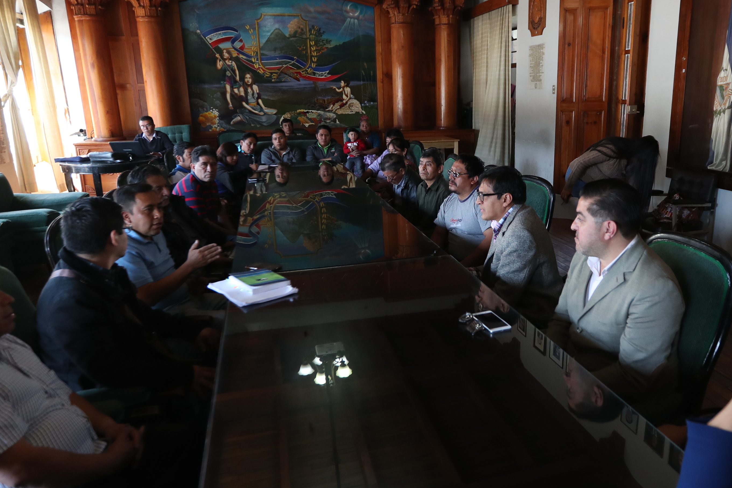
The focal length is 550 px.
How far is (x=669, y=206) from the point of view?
12.5 feet

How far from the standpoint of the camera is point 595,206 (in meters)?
1.64

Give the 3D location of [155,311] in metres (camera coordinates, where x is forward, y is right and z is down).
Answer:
(2.38, -0.82, 0.27)

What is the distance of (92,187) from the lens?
822 centimetres

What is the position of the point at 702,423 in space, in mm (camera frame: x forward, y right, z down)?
(859, 578, 308)

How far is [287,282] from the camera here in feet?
6.92

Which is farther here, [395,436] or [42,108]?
[42,108]

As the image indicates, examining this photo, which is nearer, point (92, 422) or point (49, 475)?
point (49, 475)

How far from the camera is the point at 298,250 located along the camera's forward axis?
8.56ft

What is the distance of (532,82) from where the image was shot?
7164 millimetres

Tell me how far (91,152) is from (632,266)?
313 inches

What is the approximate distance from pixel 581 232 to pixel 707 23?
11.5ft

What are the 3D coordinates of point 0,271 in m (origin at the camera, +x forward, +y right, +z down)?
(1.97, -1.14, 0.09)

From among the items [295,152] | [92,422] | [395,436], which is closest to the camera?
[395,436]

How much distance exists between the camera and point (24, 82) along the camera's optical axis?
7847 millimetres

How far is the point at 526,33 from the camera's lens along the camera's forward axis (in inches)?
285

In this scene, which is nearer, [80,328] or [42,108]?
[80,328]

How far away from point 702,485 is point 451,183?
2566 millimetres

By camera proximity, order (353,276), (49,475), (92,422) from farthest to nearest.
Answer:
(353,276) > (92,422) > (49,475)

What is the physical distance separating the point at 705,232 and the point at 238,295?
141 inches

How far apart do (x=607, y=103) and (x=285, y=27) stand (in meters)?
5.26

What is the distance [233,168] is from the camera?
536cm

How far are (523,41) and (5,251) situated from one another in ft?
20.7
